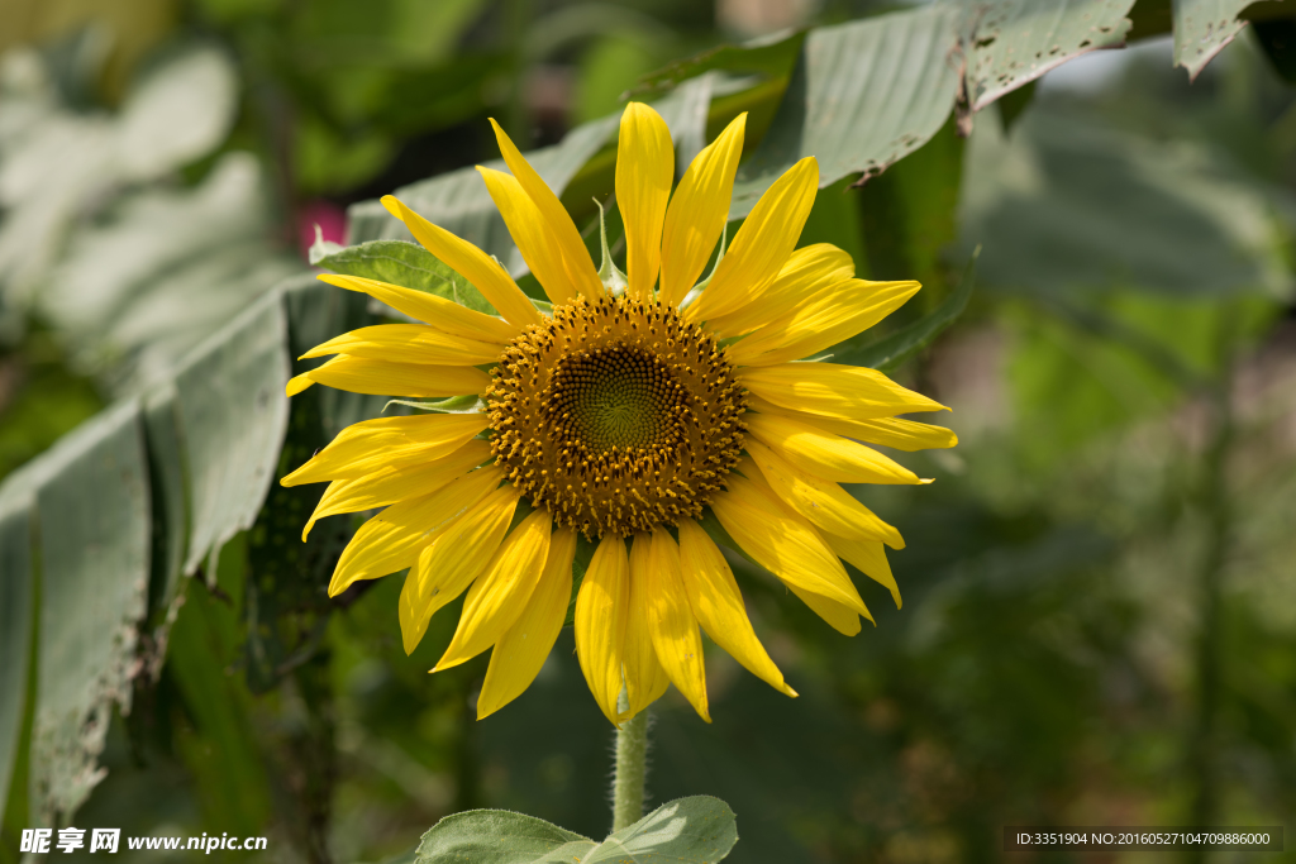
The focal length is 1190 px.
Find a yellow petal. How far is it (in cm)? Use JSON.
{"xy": [868, 426], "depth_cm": 23.1}
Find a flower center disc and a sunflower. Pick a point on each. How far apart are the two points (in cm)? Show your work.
Flower center disc: pixel (615, 415), depth ≈ 25.6 cm
Sunflower: pixel (619, 430), depth ≈ 25.4 cm
Offset across the image ≈ 0.3 cm
Depth offset = 25.6 - 25.4 = 0.2 cm
Straight-line distance = sqrt(offset across the image^2 + depth offset^2) = sqrt(0.3^2 + 0.2^2) = 0.4 cm
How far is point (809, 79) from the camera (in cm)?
29.6
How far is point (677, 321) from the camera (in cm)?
24.5
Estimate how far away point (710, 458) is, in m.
0.247
